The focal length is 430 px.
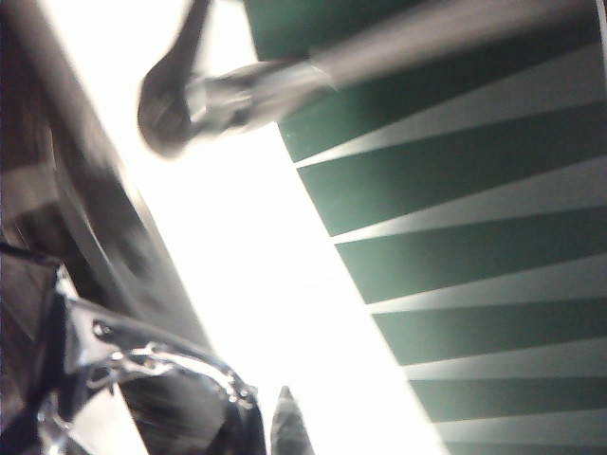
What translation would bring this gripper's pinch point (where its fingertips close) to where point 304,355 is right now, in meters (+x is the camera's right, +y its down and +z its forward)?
(0.005, 0.089, 0.324)

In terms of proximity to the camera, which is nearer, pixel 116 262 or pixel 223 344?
pixel 116 262

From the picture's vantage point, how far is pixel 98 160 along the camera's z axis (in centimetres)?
27.1

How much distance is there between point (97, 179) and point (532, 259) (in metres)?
0.32

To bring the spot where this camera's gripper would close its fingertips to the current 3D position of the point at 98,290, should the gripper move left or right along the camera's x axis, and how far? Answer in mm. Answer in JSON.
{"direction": "left", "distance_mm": 124}

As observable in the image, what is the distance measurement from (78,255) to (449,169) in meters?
0.27

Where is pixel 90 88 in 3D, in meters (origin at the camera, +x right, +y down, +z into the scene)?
(-0.142, -0.089, 0.282)

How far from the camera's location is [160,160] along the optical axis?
1.051ft

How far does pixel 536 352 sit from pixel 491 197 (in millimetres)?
145

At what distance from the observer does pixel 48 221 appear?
0.857ft

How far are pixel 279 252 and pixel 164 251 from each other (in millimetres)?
142

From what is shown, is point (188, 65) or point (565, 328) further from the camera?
point (565, 328)

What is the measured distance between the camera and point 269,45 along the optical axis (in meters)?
0.34

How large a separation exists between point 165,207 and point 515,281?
280mm

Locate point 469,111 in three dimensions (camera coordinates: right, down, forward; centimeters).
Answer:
(11.6, -8.3, 31.3)

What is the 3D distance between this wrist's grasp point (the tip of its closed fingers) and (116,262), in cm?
20.1

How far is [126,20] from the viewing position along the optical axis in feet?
1.05

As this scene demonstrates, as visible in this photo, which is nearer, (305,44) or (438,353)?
(305,44)

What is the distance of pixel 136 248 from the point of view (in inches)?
10.96

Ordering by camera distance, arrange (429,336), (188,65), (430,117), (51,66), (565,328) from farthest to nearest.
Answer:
(429,336) > (565,328) > (430,117) > (51,66) > (188,65)

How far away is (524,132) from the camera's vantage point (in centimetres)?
30.6

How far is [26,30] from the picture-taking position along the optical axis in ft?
0.81

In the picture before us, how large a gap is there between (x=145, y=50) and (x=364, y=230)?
0.23 metres

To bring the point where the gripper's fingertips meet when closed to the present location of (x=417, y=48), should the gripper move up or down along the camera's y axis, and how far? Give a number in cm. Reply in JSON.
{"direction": "up", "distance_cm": 13.5}

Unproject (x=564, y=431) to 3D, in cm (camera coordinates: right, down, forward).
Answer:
(23.2, 18.7, 39.2)

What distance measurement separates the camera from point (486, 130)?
0.31 m

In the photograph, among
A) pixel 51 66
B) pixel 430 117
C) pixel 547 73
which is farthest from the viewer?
pixel 430 117
